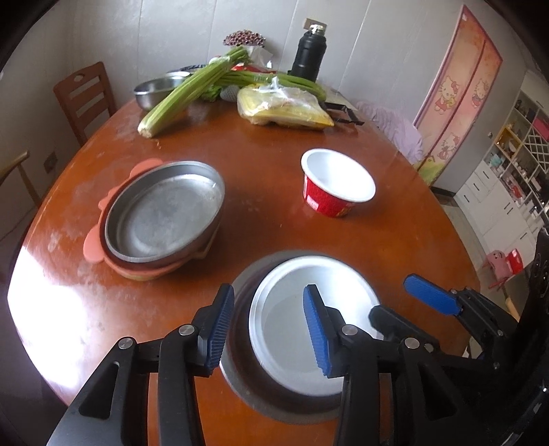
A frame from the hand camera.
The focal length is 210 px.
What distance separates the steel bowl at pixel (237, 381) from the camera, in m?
0.113 m
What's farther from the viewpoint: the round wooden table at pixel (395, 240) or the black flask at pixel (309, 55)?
The black flask
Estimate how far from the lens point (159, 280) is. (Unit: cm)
18.7 cm
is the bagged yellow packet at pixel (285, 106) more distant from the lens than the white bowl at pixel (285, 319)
Yes
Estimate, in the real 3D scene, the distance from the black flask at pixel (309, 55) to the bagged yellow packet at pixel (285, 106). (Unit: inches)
15.7 in
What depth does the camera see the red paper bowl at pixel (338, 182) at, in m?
0.317 m
